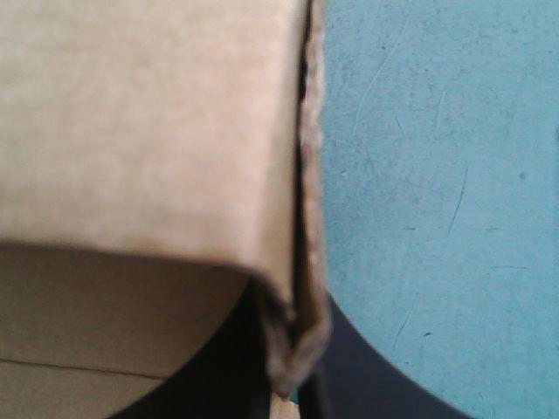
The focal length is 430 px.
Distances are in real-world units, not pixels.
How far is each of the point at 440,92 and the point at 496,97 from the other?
1.33 inches

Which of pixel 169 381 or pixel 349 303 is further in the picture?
pixel 349 303

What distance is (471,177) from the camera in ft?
0.832

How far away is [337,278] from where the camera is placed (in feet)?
0.776

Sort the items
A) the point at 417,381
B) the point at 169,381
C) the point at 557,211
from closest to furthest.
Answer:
1. the point at 169,381
2. the point at 417,381
3. the point at 557,211

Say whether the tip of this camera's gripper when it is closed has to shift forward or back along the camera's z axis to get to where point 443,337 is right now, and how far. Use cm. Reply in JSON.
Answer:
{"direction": "forward", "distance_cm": 10.4}

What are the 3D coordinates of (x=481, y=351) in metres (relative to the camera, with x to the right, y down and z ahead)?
(0.104, 0.083, 0.224)

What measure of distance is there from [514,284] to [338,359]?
19.7 centimetres

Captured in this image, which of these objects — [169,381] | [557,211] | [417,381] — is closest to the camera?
[169,381]

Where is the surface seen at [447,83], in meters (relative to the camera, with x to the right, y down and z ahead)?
(0.106, -0.067, 0.273)

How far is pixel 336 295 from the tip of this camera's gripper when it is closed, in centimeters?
11.8

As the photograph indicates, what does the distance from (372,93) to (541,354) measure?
0.171 meters

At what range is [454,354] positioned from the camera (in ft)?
0.734

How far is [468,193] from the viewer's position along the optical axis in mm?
251

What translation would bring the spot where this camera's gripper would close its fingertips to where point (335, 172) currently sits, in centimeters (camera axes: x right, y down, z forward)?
(3.3, -4.2, 13.4)

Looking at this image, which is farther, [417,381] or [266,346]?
[417,381]

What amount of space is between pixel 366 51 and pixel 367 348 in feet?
0.778

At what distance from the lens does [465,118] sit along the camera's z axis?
0.872 feet

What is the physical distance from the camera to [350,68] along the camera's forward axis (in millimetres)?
278

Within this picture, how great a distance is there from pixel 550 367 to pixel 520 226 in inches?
2.89

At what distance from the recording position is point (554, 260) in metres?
0.238

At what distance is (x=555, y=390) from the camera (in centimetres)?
21.8

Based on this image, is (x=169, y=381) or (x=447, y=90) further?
(x=447, y=90)

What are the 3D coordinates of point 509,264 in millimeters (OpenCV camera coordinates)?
(126, 41, 238)

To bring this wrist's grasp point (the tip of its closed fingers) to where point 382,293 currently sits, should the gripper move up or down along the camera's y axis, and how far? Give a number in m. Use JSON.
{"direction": "down", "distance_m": 0.024}

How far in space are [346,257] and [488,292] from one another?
0.077 m

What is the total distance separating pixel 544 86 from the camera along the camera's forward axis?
271 mm
